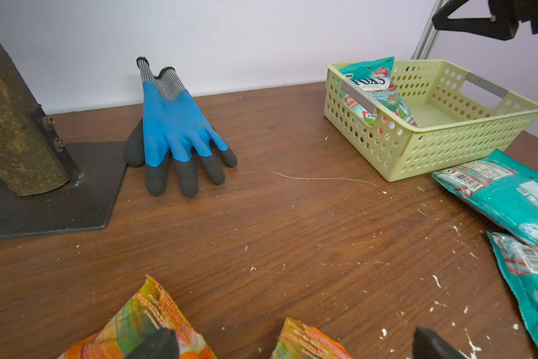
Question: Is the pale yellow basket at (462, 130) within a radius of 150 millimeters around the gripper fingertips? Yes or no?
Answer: No.

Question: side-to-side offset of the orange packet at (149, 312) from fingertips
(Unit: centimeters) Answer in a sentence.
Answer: Compared with the fingertips, the orange packet at (149, 312) sits off to the side by 10.5 centimeters to the left.

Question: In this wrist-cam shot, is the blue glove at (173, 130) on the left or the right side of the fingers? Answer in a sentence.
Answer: From the hand's current position, the blue glove at (173, 130) is to the left.

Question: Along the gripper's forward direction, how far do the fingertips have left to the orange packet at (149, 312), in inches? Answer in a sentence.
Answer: To be level with the orange packet at (149, 312), the gripper must still advance 2.5 inches.

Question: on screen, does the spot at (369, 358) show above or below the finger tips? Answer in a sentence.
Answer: The spot at (369, 358) appears below the finger tips in the shot.

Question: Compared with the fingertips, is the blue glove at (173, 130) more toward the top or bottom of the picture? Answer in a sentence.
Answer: The blue glove at (173, 130) is closer to the top edge than the fingertips.

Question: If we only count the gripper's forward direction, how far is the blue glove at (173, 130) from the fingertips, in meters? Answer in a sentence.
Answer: For the fingertips to be even with the blue glove at (173, 130), the arm must advance 0.261 meters.

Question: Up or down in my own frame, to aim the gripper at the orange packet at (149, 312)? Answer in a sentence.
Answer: In gripper coordinates, the vertical direction toward the orange packet at (149, 312) is down.

